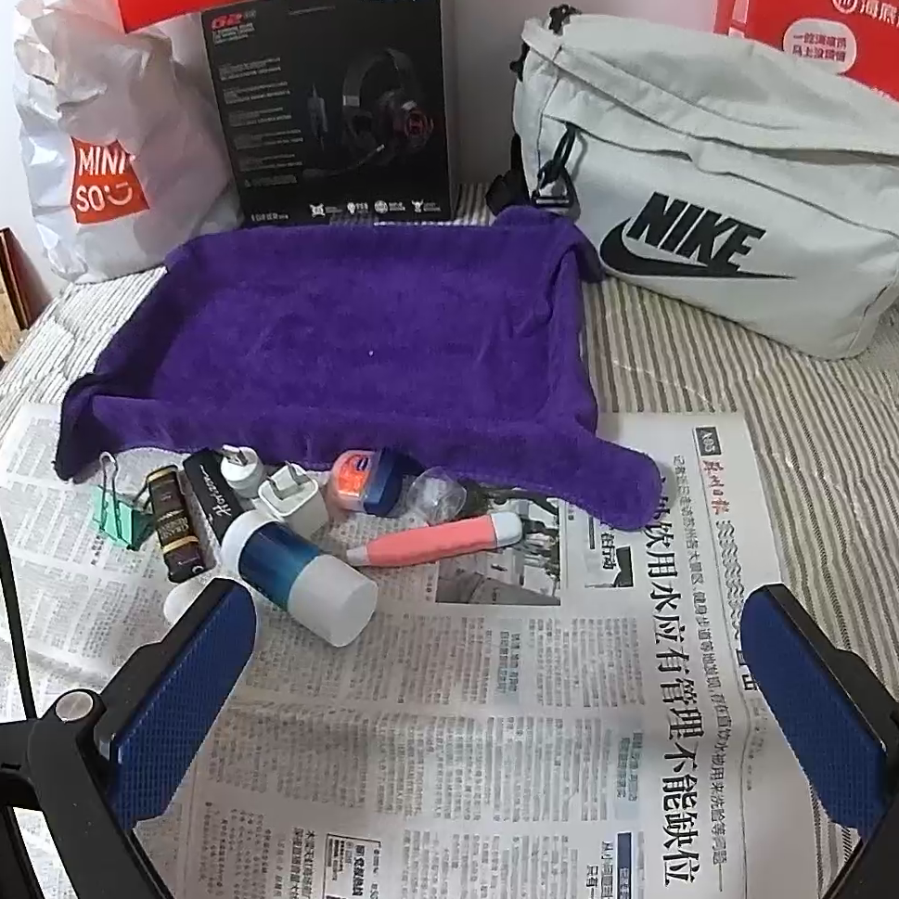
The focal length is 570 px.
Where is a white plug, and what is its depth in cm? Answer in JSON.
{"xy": [290, 494], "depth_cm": 27.4}
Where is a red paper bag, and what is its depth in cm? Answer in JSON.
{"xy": [841, 27], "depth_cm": 32.7}
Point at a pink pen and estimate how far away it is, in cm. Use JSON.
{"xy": [436, 540], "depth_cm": 27.5}
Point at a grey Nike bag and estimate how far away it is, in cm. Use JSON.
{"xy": [765, 199], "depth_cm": 32.6}
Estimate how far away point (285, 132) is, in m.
0.43
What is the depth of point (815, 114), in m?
0.32
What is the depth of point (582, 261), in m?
0.41
